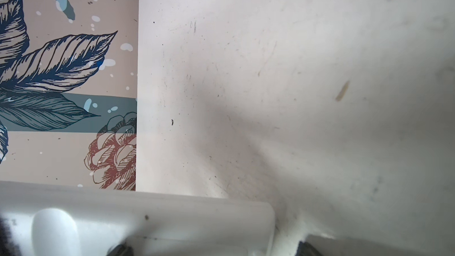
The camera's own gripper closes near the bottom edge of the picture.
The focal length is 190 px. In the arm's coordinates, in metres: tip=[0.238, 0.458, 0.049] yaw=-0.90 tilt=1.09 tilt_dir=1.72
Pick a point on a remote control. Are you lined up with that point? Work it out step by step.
Remote control: pixel (185, 241)
Spot straight below the gripper: (212, 252)
Offset right in the picture ≈ -0.008 m
Offset up in the picture ≈ 0.005 m
Picture right, in the arm's axes = (cos(yaw), sin(yaw)) = (cos(-0.90), sin(-0.90)) = (0.622, -0.783)
Picture up, in the arm's axes = (-sin(yaw), cos(yaw)) = (0.783, 0.622)
Move = offset right * picture right + offset up * picture up = -0.008 * (0.622, -0.783) + 0.005 * (0.783, 0.622) = (-0.001, 0.009) m
Target = tip + move = (0.238, 0.458) + (-0.001, 0.009) = (0.237, 0.467) m
Distance to move = sqrt((-0.001)^2 + 0.009^2) = 0.009 m
Lined up (within 0.02 m)? 0.009 < 0.02, so yes
